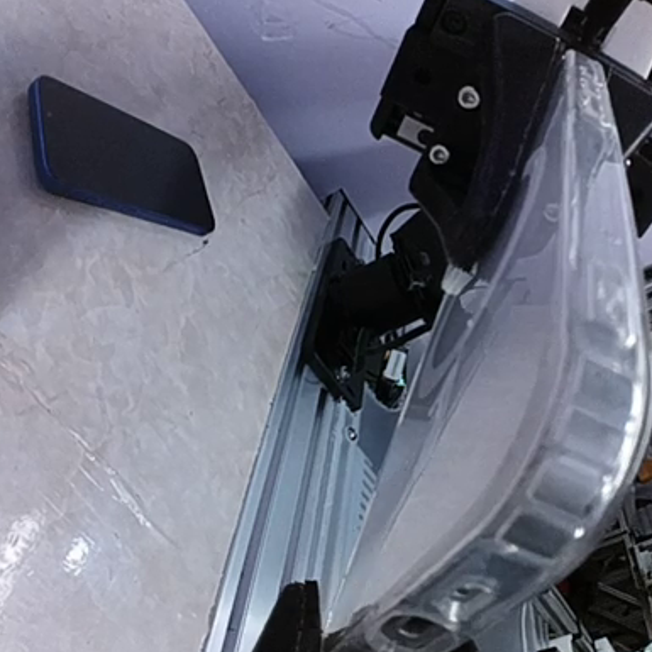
Given the gripper's current pointing direction, how far ahead of the fingertips is the phone @ (102, 156)? Use mm. 241 millimetres.
Work out how much the end effector should move sideways and vertically to point at the phone @ (102, 156). Use mm. 136 millimetres to the left / 30 millimetres up.
